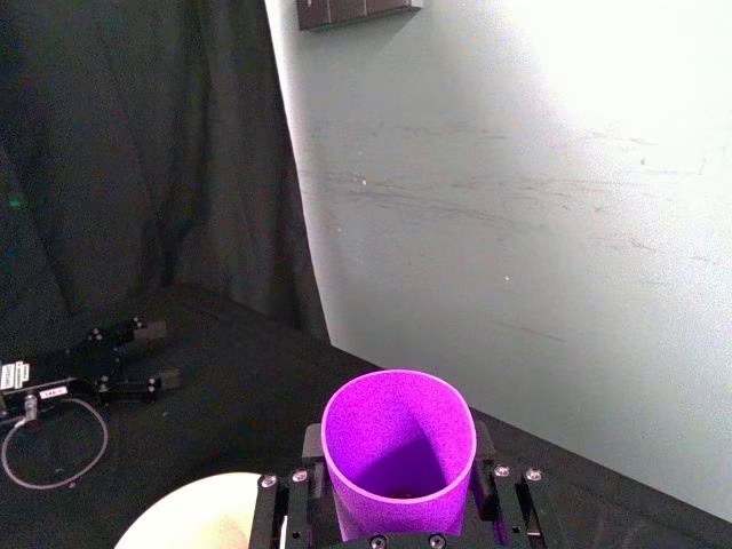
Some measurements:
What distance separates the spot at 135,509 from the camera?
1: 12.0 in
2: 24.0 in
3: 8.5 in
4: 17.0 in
4
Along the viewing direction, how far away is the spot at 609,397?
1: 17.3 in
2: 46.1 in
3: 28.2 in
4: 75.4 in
3
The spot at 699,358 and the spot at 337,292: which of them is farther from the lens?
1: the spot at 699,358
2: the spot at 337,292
2
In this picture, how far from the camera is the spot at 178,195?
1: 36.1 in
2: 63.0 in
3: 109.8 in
1
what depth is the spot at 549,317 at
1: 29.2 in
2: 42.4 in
1
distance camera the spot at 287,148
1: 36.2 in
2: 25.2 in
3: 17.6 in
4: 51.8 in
1
